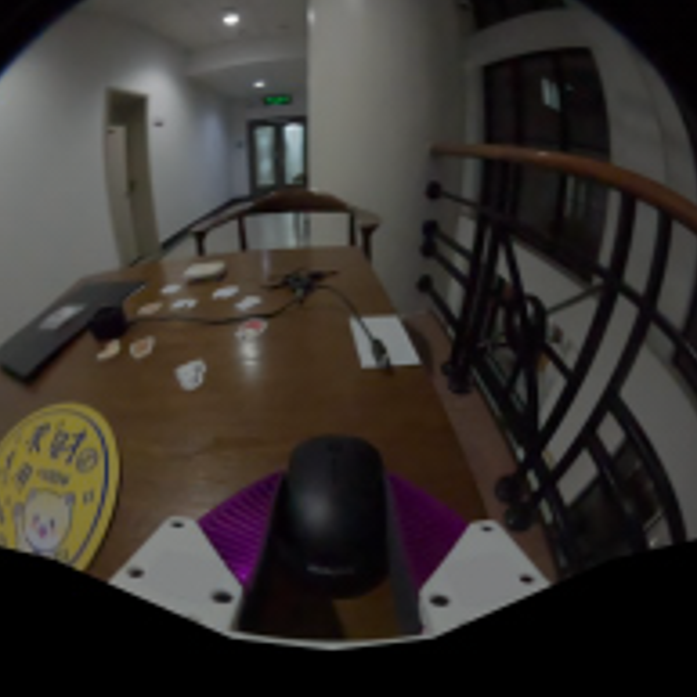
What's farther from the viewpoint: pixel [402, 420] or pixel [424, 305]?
pixel [424, 305]
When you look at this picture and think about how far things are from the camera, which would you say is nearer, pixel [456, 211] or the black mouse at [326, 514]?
the black mouse at [326, 514]
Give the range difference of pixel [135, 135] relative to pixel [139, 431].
204 centimeters
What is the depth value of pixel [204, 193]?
452 centimeters
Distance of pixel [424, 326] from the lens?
160 centimeters
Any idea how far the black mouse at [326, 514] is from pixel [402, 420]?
13 centimeters
